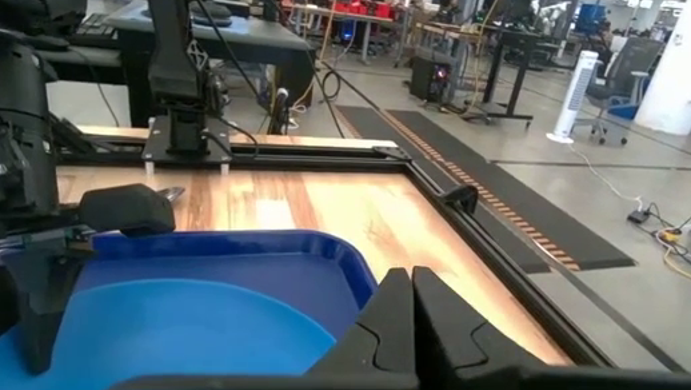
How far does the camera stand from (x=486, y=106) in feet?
16.592

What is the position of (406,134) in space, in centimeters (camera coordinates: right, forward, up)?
(56.0, 397.9, 55.0)

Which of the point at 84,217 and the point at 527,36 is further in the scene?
the point at 527,36

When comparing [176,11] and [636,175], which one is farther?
[636,175]

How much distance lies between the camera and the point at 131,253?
45.5 centimetres

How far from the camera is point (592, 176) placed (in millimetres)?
3585

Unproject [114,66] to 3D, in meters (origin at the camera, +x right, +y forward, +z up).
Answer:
(-0.523, 1.008, 0.290)

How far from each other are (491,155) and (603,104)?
89.24 inches

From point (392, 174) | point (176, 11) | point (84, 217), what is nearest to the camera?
point (84, 217)

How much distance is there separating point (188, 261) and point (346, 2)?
5231mm

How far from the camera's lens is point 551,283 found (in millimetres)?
2065

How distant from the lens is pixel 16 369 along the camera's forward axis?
0.851 feet

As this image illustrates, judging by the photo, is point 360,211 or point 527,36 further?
point 527,36

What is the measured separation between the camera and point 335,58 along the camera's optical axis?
232.75 inches

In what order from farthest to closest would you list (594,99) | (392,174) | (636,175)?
(594,99) → (636,175) → (392,174)

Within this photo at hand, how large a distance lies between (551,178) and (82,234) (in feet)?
11.944

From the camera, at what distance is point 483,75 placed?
17.580 ft

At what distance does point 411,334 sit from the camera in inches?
2.76

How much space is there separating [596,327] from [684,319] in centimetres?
51.8

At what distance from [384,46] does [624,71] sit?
111.61 inches

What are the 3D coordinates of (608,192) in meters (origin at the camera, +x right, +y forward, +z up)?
(2.066, 3.302, 0.015)

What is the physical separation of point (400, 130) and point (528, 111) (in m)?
2.099

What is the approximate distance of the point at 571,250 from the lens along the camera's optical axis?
238.6 centimetres
